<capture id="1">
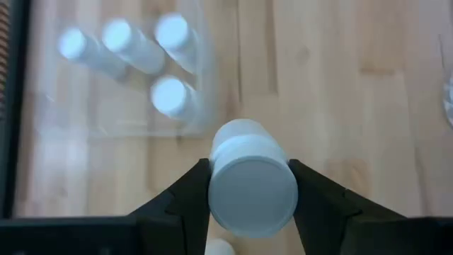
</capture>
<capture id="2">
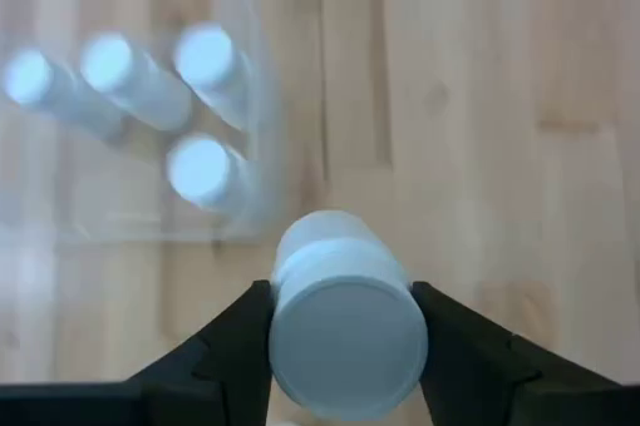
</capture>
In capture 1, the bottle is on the left.
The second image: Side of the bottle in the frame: left.
